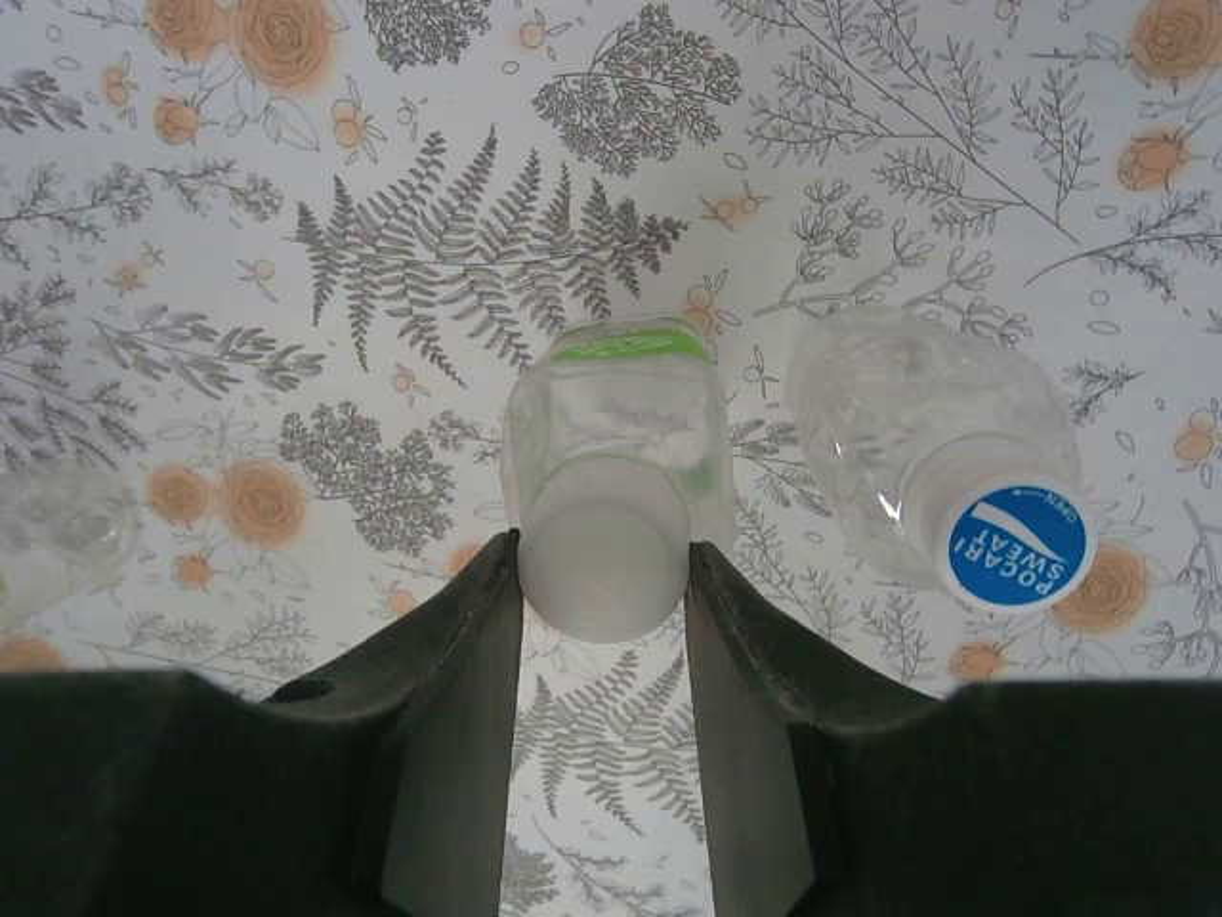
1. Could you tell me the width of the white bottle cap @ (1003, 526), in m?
0.027 meters.
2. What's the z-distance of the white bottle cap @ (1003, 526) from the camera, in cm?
13.9 centimeters.
